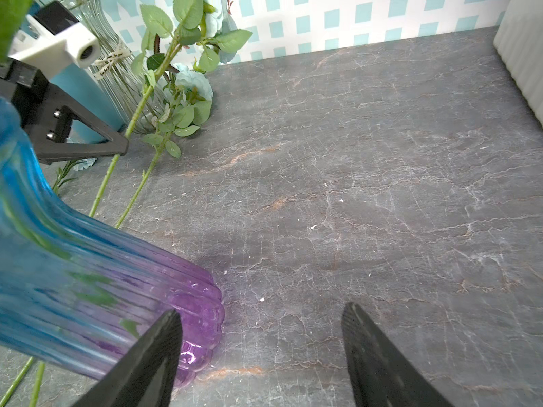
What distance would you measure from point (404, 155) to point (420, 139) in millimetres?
35

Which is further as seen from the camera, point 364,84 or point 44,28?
point 364,84

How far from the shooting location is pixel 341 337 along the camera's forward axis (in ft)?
0.70

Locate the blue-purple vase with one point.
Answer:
(42, 264)

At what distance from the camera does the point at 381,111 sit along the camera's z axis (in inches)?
14.12

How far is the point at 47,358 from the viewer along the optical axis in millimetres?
115

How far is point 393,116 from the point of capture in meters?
0.35

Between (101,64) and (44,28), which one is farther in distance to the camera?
(101,64)

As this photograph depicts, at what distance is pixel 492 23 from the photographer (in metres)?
0.45

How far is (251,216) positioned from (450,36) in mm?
479

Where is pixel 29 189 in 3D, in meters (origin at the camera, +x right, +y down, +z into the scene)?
(-0.100, -0.006, 0.088)

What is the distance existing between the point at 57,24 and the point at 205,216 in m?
0.25

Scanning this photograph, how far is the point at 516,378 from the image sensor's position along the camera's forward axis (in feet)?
0.59

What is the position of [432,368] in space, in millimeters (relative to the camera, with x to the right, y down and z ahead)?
(126, 121, 191)

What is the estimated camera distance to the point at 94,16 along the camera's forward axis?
333 millimetres

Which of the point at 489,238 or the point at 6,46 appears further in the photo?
the point at 489,238

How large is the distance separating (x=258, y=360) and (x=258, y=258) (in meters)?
0.09

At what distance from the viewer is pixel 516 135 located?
289 millimetres
